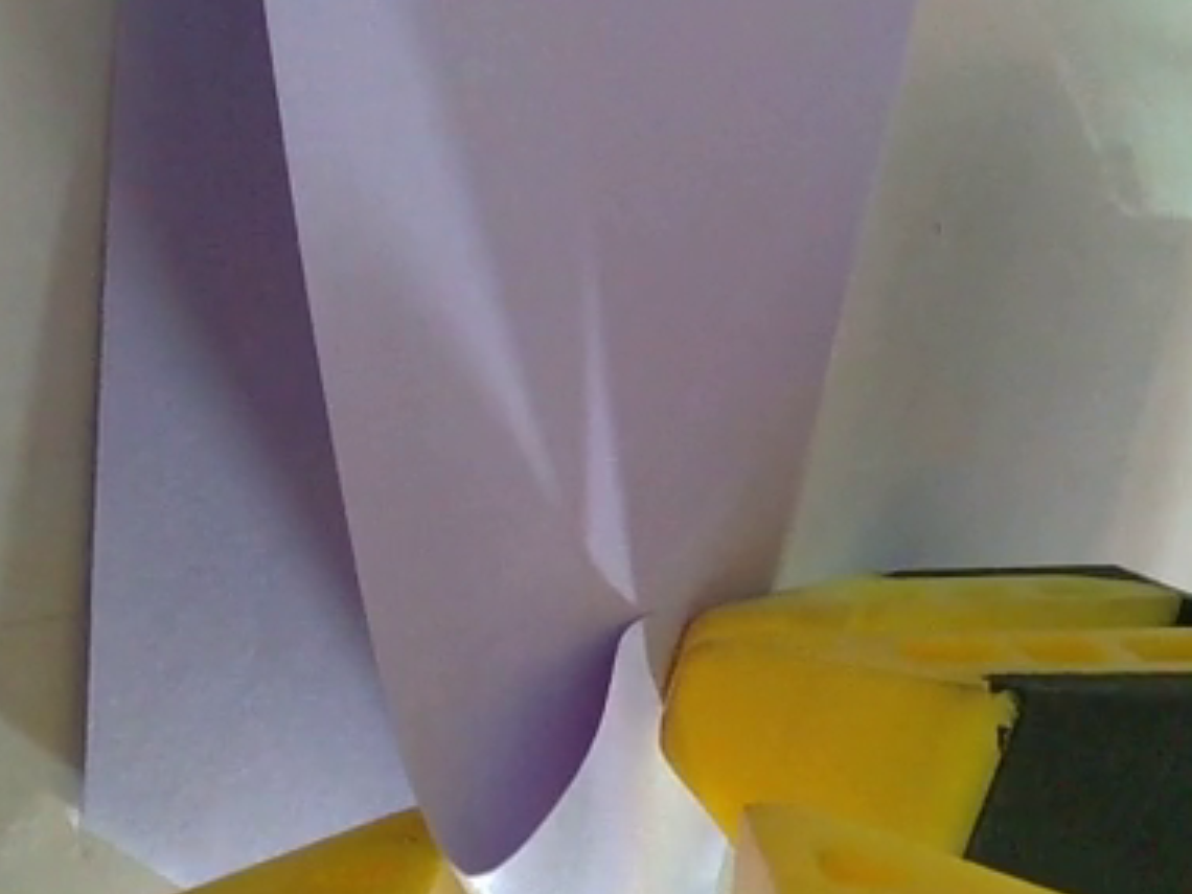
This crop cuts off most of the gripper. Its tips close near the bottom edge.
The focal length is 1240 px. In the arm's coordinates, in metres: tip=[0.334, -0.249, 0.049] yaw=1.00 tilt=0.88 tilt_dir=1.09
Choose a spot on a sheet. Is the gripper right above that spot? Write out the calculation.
Sheet: pixel (550, 224)
Going straight down, the gripper lands at: (338, 715)
Offset right in the picture ≈ 0.030 m
Offset up in the picture ≈ 0.041 m
Picture right, in the arm's axes = (cos(yaw), sin(yaw)) = (cos(1.00), sin(1.00)) = (0.540, 0.841)
Picture up, in the arm's axes = (-sin(yaw), cos(yaw)) = (-0.841, 0.540)
Move = offset right × picture right + offset up × picture up = 0.030 × (0.540, 0.841) + 0.041 × (-0.841, 0.540) = (-0.018, 0.047) m
Target = tip + move = (0.334, -0.249) + (-0.018, 0.047) = (0.316, -0.202) m
Distance to move = √((-0.018)² + 0.047²) = 0.050 m
Lined up (within 0.02 m)? 0.050 ≥ 0.02, so no
